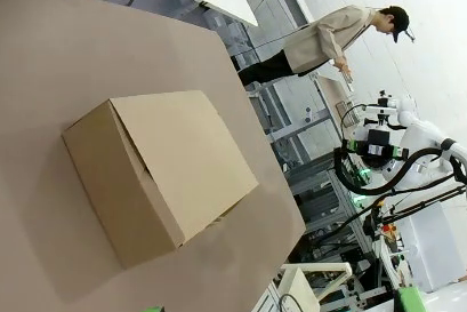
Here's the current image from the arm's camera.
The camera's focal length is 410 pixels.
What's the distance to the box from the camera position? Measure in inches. The depth of the box is 18.1 inches.
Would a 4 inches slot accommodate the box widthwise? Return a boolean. false
